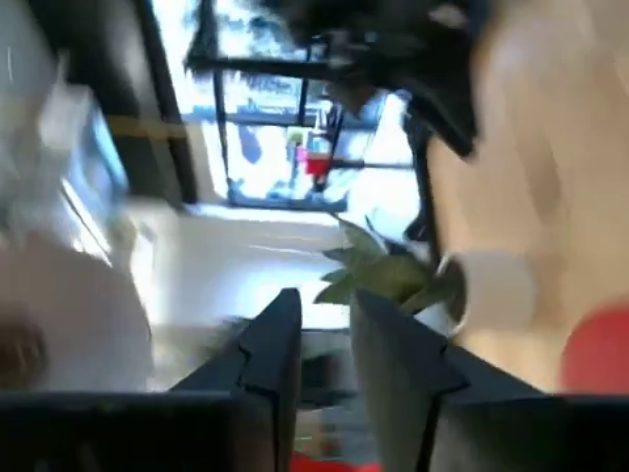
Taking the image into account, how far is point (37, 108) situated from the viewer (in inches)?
126.30

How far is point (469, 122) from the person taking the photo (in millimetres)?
349

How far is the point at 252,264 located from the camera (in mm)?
4136

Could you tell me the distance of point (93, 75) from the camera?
339.6cm

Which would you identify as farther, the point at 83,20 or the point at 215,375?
the point at 83,20

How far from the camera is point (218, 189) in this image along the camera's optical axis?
4113mm

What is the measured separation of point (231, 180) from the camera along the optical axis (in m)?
3.98

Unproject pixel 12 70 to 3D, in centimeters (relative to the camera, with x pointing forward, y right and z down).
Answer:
(300.6, -226.3, -124.4)

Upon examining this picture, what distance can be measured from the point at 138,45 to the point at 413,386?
3.73 meters

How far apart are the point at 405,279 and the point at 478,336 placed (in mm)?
207

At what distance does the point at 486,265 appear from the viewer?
1.559 ft

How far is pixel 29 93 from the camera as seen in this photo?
3152 millimetres

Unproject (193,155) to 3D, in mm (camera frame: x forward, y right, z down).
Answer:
(3857, -1124, -744)

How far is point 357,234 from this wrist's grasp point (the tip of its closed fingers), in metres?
0.40

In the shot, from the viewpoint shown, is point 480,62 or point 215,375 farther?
point 480,62

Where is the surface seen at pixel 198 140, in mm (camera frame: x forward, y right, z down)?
(3733, -1040, -848)

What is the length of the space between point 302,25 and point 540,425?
39.9 cm

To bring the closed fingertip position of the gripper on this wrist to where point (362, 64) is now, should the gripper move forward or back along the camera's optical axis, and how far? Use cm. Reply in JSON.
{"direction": "forward", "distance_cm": 26.5}

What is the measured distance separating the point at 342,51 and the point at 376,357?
35.2 cm

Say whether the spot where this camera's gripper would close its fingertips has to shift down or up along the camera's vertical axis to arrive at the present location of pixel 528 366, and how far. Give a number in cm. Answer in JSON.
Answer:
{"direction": "down", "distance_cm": 12.5}

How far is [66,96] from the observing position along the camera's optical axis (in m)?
3.49

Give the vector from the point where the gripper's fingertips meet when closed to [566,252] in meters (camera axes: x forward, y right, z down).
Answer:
(0.318, 0.242, -0.004)

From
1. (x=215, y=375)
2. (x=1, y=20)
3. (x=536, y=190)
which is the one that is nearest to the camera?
(x=215, y=375)

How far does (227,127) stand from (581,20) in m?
3.39

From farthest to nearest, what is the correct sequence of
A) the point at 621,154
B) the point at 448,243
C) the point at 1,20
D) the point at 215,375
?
the point at 1,20 → the point at 448,243 → the point at 621,154 → the point at 215,375

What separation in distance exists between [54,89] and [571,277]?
13.542 feet

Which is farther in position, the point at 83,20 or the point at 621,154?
the point at 83,20
